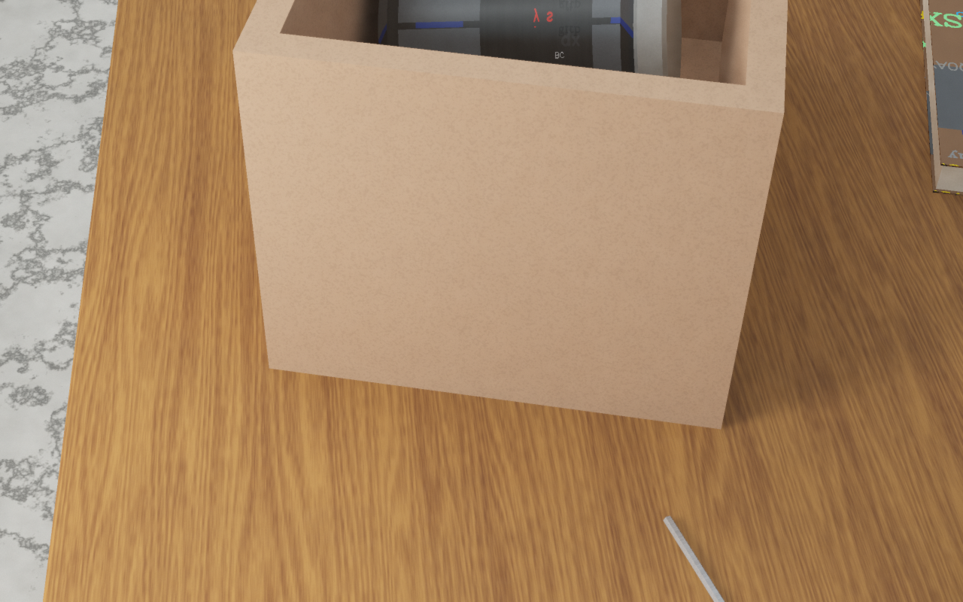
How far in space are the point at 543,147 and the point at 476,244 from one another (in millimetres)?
58

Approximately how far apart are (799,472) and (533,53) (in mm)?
219

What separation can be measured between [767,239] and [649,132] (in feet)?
0.687

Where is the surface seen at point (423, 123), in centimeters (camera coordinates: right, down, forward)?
(-2.1, -6.6, 56.3)

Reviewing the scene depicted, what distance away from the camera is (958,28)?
2.758ft

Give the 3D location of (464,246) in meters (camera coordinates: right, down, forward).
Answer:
(-0.007, -0.022, 0.603)

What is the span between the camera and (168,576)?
593 mm

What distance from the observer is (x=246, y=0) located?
87.9cm

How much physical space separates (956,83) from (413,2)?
305 mm

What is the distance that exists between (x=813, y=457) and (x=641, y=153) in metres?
0.170

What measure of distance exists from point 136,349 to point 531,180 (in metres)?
0.214

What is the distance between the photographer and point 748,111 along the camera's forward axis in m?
0.535

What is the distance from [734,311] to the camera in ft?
1.980

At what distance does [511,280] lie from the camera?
24.07 inches

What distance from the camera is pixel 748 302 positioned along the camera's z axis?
70.9 centimetres

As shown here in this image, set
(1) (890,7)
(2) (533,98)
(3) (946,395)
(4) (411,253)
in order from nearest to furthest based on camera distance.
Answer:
1. (2) (533,98)
2. (4) (411,253)
3. (3) (946,395)
4. (1) (890,7)

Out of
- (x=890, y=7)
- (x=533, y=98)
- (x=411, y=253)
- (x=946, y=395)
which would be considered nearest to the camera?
(x=533, y=98)

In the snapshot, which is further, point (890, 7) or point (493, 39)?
point (890, 7)

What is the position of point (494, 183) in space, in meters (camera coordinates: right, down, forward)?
(0.005, -0.045, 0.577)

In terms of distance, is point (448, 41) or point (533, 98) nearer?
point (533, 98)

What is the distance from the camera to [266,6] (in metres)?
0.575

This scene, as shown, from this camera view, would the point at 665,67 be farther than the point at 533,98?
Yes

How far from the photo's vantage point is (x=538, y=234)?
1.942ft
